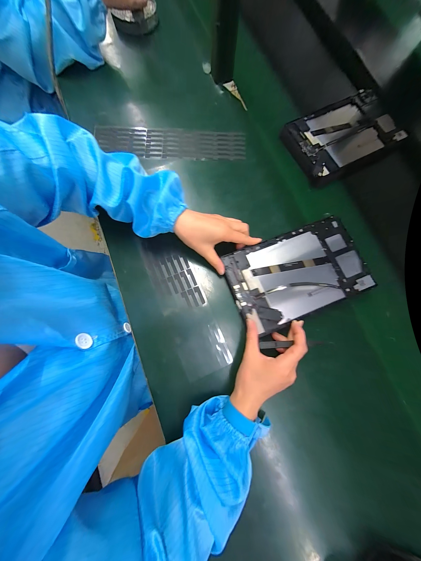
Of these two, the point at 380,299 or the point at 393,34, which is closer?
the point at 380,299

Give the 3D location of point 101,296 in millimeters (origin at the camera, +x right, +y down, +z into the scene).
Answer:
(-163, 24, 267)

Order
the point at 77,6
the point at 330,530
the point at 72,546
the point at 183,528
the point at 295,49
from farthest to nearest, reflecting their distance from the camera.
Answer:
1. the point at 295,49
2. the point at 77,6
3. the point at 330,530
4. the point at 183,528
5. the point at 72,546

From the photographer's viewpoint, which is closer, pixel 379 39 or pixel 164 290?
pixel 164 290

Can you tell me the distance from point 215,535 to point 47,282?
35.2 centimetres

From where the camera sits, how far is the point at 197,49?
0.627 metres

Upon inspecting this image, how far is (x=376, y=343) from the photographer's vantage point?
32.8cm

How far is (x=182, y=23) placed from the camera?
0.576 metres

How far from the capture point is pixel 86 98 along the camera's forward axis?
45.8cm

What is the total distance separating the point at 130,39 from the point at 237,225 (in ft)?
2.112

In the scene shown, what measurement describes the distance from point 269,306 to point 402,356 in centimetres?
27.0

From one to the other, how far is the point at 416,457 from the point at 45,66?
1061mm

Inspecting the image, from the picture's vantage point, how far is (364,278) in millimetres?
320

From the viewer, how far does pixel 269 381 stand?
252 mm

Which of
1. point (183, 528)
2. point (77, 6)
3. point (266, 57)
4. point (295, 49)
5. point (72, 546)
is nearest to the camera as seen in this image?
point (72, 546)

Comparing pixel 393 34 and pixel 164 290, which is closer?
pixel 164 290

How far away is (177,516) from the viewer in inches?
8.09

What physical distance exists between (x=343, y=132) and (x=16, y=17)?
2.361 feet

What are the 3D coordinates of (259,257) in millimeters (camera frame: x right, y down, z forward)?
(88, -41, 322)

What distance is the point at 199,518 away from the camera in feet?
0.666

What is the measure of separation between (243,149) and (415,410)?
59.2 centimetres

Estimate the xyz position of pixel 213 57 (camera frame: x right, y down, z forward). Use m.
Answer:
(0.010, -0.774, 0.620)

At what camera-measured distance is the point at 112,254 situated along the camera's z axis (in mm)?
346
